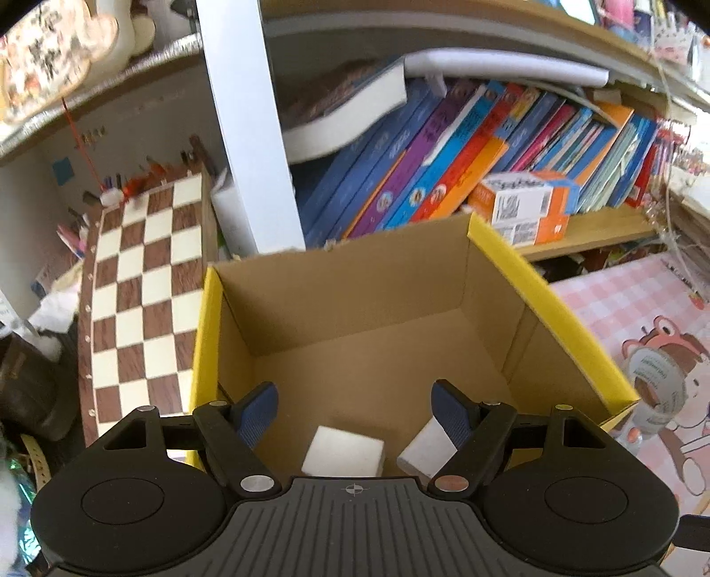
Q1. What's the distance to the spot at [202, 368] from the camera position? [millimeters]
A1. 182 mm

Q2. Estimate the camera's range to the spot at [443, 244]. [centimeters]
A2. 29.1 cm

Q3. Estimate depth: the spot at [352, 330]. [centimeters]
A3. 33.8 cm

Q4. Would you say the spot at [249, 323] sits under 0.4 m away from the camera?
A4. Yes

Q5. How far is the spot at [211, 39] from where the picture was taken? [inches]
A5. 5.7 in

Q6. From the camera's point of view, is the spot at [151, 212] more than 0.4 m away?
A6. No

